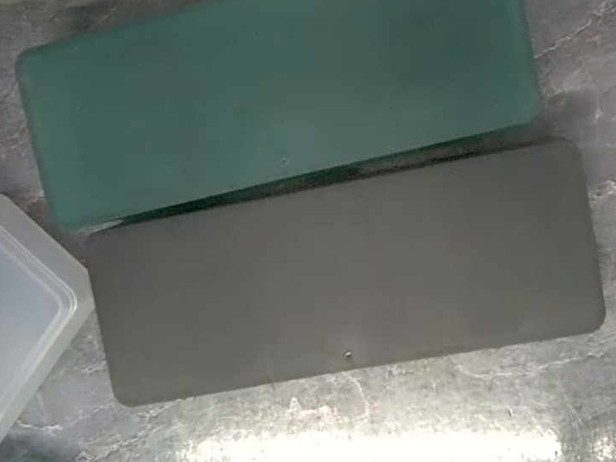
Prompt: Which is at less depth: the dark grey case at <348, 274> or point <376, 434>?
Response: dark grey case at <348, 274>

Prompt: Farther one, the dark green case at <278, 80> or point <36, 248>?
Response: point <36, 248>

Prompt: So how far away from us is point <24, 398> in this picture, in centimetres? Number only.
Response: 28.0

Prompt: Distance of point <209, 238> from camera < 50 centimeters? Yes or no?
Response: yes

Prompt: Depth check: is point <572, 227> in front of point <124, 186> from the camera's point of view? Yes or no?
Response: yes

Prompt: Depth to point <391, 225>, please. Report lengths in centimetres. Number only.
Response: 20.6

Prompt: How far off is the dark green case at <278, 80> from the dark grey case at <348, 274>, in centimetres? Number only.
Response: 7.1

